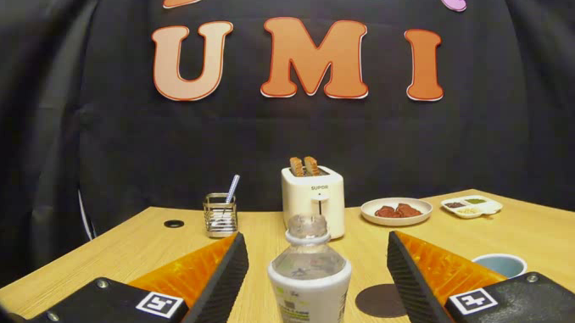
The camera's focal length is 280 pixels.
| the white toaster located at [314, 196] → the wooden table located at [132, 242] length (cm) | 38 |
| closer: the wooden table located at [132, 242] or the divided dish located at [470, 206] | wooden table |
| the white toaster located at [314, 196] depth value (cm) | 51 |
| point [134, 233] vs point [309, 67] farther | point [309, 67] |
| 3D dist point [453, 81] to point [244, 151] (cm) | 74 |
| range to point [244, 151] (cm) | 79 |
